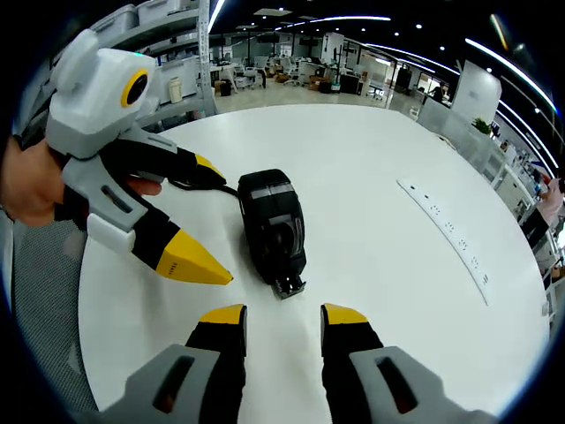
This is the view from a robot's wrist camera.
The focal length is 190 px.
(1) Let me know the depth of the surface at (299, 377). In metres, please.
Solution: About 0.116 metres.
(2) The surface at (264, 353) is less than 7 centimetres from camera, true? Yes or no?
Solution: No.
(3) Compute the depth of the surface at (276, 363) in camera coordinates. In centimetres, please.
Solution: About 12.5 centimetres.
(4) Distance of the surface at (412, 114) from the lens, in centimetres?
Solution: About 329.8 centimetres.
